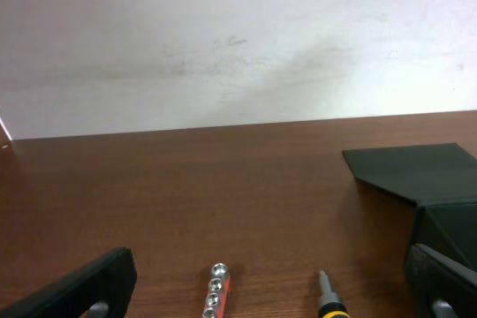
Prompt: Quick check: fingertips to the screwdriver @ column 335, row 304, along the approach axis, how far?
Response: 3.5 in.

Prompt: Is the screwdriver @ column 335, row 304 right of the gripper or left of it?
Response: Right.

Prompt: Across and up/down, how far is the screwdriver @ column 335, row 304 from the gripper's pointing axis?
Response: 2.1 in right; 5.5 in down.

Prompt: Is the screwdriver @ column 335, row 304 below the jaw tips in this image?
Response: Yes.

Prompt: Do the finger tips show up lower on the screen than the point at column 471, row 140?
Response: Yes.

